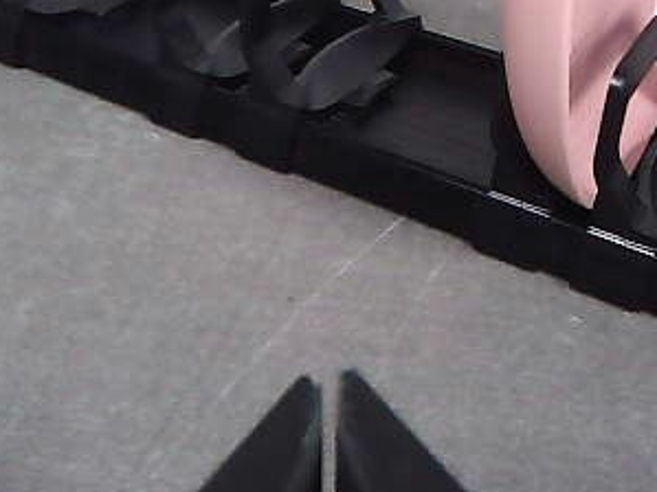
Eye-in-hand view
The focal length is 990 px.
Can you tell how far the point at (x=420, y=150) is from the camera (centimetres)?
39.1 cm, roughly.
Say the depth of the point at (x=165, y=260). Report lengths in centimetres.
Approximately 33.4 cm.
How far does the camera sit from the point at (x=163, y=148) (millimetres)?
Roughly 389 mm from the viewpoint.
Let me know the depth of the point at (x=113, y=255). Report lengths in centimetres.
Roughly 33.4 cm from the viewpoint.
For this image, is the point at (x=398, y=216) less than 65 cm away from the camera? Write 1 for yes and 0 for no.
1
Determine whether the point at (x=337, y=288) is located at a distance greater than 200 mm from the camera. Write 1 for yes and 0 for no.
1
